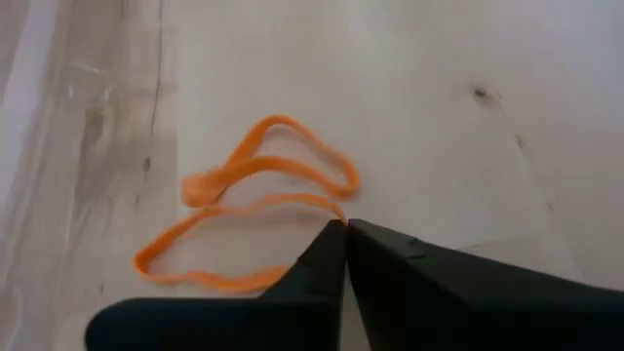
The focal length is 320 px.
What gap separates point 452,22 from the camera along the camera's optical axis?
14.0 centimetres

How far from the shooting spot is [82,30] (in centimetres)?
16.3

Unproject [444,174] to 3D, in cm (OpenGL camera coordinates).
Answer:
(4.7, 0.1, -11.4)

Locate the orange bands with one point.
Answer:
[249,210]

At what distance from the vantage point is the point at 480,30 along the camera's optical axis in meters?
0.137

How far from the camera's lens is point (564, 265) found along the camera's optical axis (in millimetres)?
99

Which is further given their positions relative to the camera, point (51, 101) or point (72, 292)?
point (51, 101)

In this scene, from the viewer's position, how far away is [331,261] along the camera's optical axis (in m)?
0.073

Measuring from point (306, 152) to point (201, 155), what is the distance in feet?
0.141

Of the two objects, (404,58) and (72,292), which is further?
(404,58)

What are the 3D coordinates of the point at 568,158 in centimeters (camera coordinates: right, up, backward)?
(9.1, 0.7, -11.2)

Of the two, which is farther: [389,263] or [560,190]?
[560,190]

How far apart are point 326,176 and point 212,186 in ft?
0.143

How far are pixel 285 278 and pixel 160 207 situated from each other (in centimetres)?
7.6

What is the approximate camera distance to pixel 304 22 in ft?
0.489

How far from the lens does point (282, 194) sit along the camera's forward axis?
0.117m

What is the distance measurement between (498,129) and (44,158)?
18.8 cm

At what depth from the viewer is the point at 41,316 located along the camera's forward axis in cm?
11.0
